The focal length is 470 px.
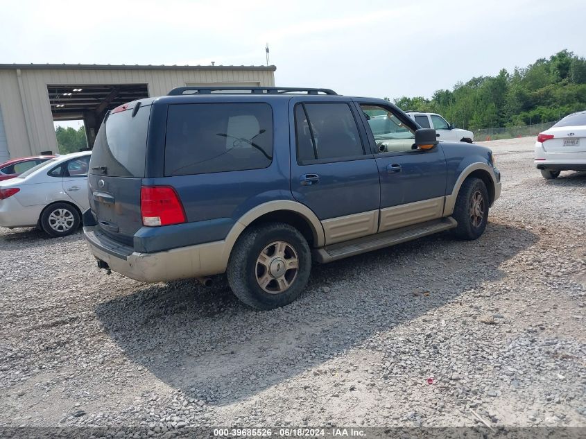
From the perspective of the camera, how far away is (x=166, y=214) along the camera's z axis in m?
3.81

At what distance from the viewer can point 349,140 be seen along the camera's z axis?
504cm

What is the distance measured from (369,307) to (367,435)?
177 centimetres

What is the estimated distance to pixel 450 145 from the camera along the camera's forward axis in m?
5.99

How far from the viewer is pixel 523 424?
2646mm

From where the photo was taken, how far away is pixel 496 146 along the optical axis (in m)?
28.9

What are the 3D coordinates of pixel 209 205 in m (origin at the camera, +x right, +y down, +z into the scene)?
(-0.71, -0.12, 3.99)

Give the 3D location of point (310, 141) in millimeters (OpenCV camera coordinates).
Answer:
(175, -793, 4727)

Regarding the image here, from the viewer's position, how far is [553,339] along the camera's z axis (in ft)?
11.6

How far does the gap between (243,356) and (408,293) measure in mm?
1868

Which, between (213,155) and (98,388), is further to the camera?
(213,155)

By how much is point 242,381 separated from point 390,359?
1082mm

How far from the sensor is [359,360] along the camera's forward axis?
3453mm

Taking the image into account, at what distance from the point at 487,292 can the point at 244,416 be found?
9.10 feet

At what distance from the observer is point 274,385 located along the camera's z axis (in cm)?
322

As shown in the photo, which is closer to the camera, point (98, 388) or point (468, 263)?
point (98, 388)

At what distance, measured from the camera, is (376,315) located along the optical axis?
4180 mm

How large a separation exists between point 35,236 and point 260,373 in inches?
287

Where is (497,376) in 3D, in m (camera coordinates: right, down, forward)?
(1.36, 1.05, 3.11)

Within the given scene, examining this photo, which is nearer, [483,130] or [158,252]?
[158,252]

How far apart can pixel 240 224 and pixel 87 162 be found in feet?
19.9

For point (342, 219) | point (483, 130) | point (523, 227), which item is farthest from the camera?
point (483, 130)

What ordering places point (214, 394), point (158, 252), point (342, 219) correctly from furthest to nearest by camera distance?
point (342, 219) → point (158, 252) → point (214, 394)
